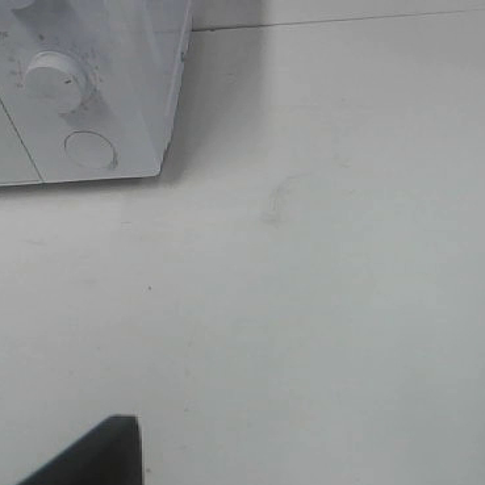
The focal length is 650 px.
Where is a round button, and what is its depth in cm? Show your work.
Pixel: (55, 75)
Opposite edges: (45, 100), (73, 59)
Apparent size = √((73 − 45)² + (100 − 59)²) = 50 px
Actual size ≈ 3.4 cm
Depth = focal length × actual size / apparent size = 650 × 3.4 / 50 = 44.2 cm
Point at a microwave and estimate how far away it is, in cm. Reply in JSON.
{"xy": [34, 91], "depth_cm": 43.7}
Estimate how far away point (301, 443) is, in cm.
37.9
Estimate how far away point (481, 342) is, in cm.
41.9
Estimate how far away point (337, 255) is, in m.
0.475
